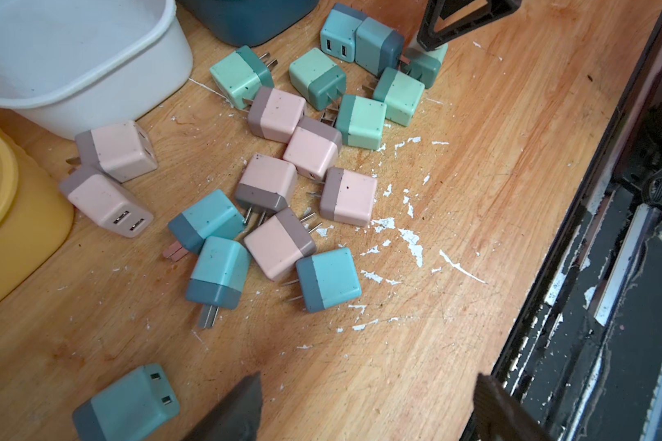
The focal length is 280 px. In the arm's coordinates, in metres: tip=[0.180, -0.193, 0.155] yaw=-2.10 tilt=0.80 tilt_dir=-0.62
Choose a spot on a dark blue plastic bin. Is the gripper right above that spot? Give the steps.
Dark blue plastic bin: pixel (244, 19)
Where the gripper would land: (348, 355)
Gap right in the image ≈ -0.108 m
Gap up in the image ≈ 0.286 m
Image right, in the arm's axes = (cos(yaw), sin(yaw)) = (cos(-2.10), sin(-2.10)) = (-0.505, -0.863)
Image up, in the arm's axes = (-sin(yaw), cos(yaw)) = (0.863, -0.505)
Move = gap right * image right + gap up * image up = -0.108 * (-0.505, -0.863) + 0.286 * (0.863, -0.505) = (0.301, -0.051) m
New position = tip + move = (0.180, -0.193) + (0.301, -0.051) = (0.481, -0.244) m
Distance to move = sqrt(0.301^2 + (-0.051)^2) = 0.305 m
Lined up (within 0.02 m)? 0.305 >= 0.02, so no
